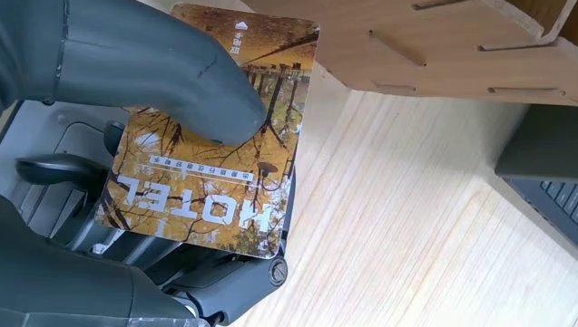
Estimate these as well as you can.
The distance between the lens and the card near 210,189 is 12 centimeters.
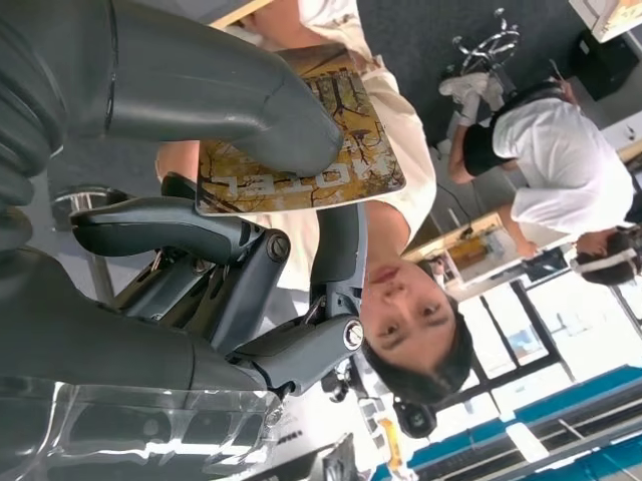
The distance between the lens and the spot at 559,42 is 250 centimeters.
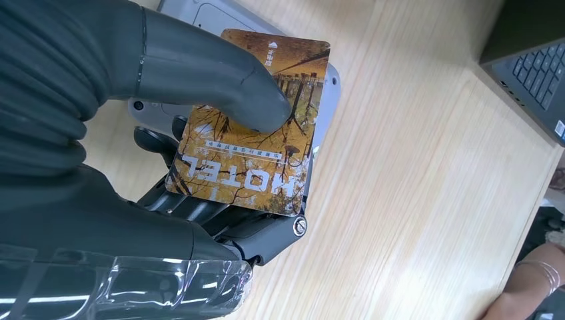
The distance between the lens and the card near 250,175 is 12 centimeters.
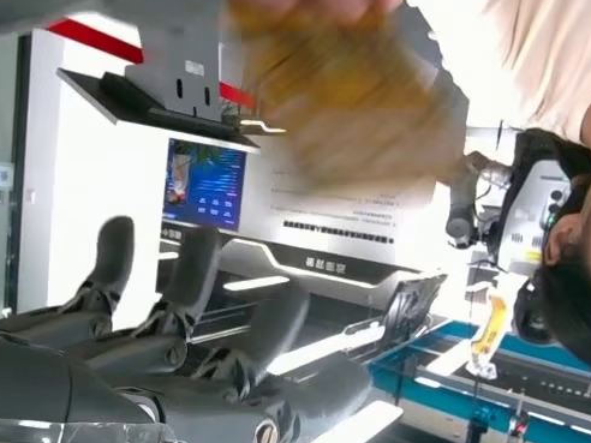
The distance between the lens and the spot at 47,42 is 326 centimeters.
